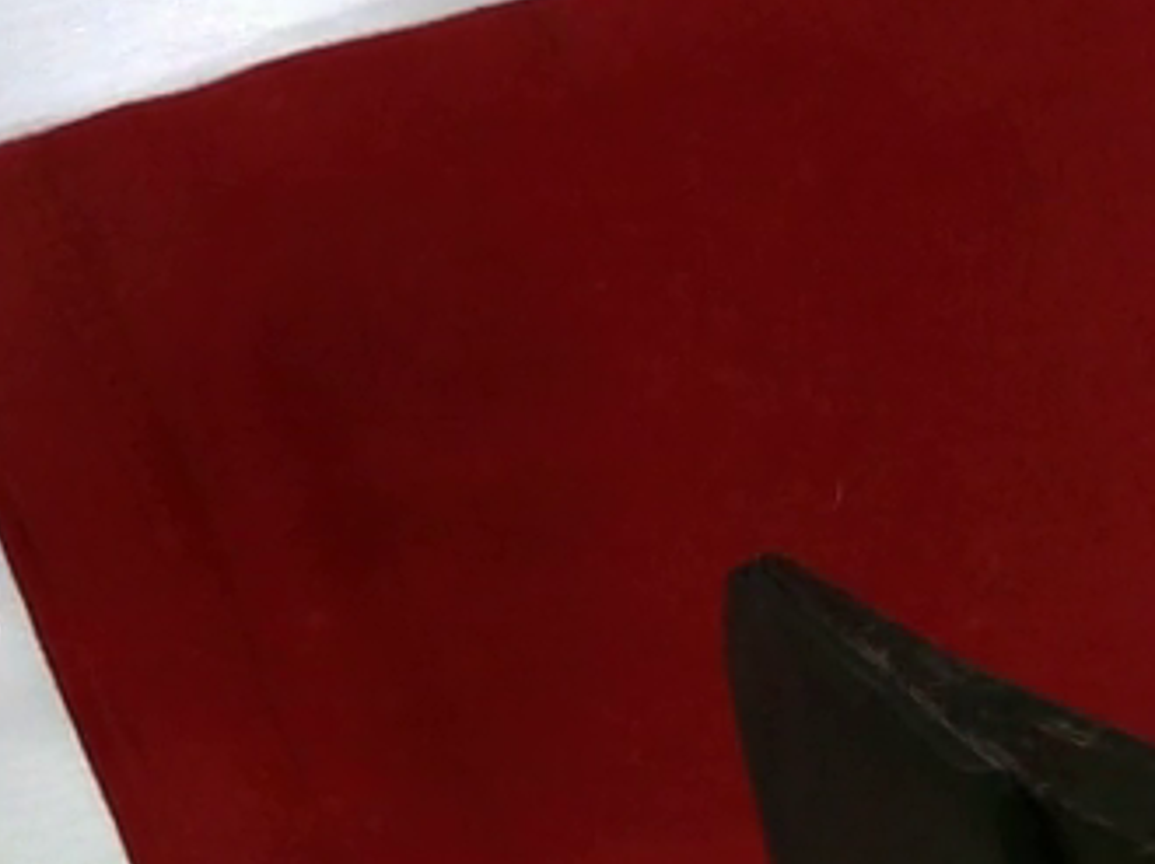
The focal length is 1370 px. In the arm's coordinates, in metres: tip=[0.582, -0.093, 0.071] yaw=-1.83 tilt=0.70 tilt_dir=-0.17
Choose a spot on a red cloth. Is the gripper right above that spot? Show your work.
Red cloth: at (1009, 232)
Going straight down, the gripper lands at: (390, 470)
Gap right in the image ≈ 0.082 m
Gap up in the image ≈ 0.033 m
Image right, in the arm's axes = (cos(yaw), sin(yaw)) = (cos(-1.83), sin(-1.83)) = (-0.256, -0.967)
Image up, in the arm's axes = (-sin(yaw), cos(yaw)) = (0.967, -0.256)
Move = gap right * image right + gap up * image up = 0.082 * (-0.256, -0.967) + 0.033 * (0.967, -0.256) = (0.011, -0.088) m
New position = tip + move = (0.582, -0.093) + (0.011, -0.088) = (0.593, -0.181) m
Length of the move = sqrt(0.011^2 + (-0.088)^2) = 0.089 m
Lined up (within 0.02 m)? 0.089 >= 0.02, so no
